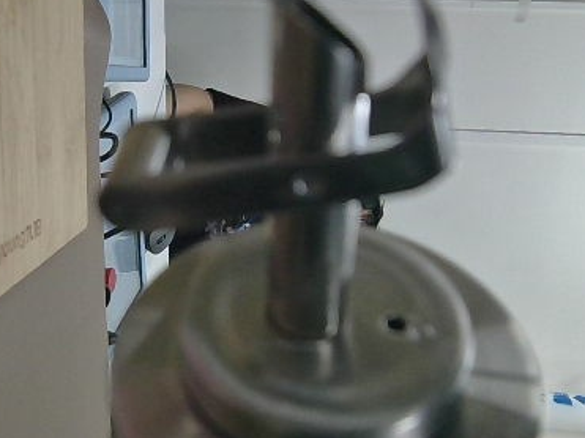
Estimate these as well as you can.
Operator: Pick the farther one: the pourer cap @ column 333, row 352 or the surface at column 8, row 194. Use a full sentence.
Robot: Of the pourer cap @ column 333, row 352 and the surface at column 8, row 194, the one sitting further away is the surface at column 8, row 194.
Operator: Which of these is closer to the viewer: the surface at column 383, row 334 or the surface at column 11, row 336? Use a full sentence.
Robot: Comparing how far the surface at column 383, row 334 and the surface at column 11, row 336 are from the camera, the nearer is the surface at column 383, row 334.
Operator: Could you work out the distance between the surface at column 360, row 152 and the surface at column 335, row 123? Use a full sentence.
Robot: A straight line from the surface at column 360, row 152 to the surface at column 335, row 123 would be 0.7 cm long.
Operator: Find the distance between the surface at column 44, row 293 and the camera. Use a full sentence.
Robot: The surface at column 44, row 293 appears at a camera distance of 47.6 cm.
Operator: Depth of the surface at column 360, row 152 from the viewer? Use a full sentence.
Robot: The camera is separated from the surface at column 360, row 152 by 12.7 cm.
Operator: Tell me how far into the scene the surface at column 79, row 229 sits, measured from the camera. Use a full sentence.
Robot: The distance from the camera to the surface at column 79, row 229 is 48.8 cm.
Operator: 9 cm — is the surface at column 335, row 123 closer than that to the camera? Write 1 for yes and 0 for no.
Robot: 0
